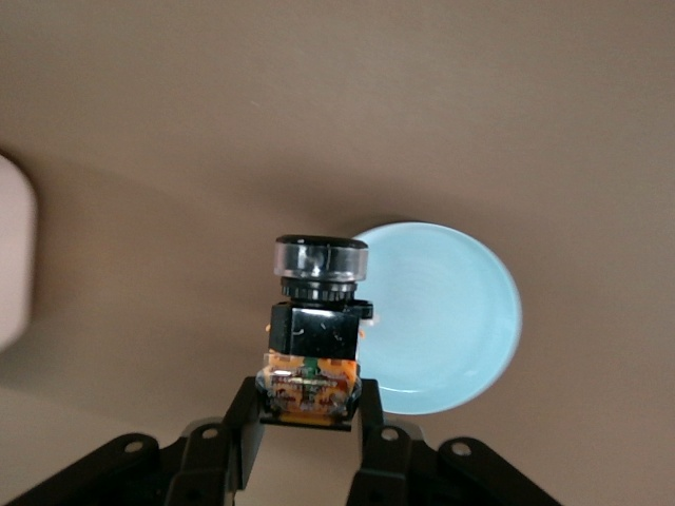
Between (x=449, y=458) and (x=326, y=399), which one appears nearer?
(x=449, y=458)

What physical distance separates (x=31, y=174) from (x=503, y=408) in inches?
19.36

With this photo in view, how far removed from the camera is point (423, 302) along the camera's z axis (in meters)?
0.366

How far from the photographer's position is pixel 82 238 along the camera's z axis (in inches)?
14.89

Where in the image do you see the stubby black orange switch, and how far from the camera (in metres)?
[313,342], 0.144 metres

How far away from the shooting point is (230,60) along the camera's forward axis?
0.325 m

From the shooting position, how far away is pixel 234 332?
0.394m

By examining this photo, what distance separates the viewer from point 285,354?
0.477ft

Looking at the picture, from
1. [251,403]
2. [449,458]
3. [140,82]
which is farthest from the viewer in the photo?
[140,82]

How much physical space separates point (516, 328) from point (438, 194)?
5.31 inches

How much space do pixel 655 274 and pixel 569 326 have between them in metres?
0.082

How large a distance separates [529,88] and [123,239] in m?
0.371

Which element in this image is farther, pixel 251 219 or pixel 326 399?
pixel 251 219

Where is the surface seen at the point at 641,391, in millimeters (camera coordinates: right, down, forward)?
(283, 129, 380)

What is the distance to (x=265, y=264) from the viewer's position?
0.372 meters

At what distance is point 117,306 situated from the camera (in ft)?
1.299

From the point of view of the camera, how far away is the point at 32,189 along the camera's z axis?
1.184 feet

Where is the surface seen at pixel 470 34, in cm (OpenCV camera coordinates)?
(9.9, -16.7, 30.7)
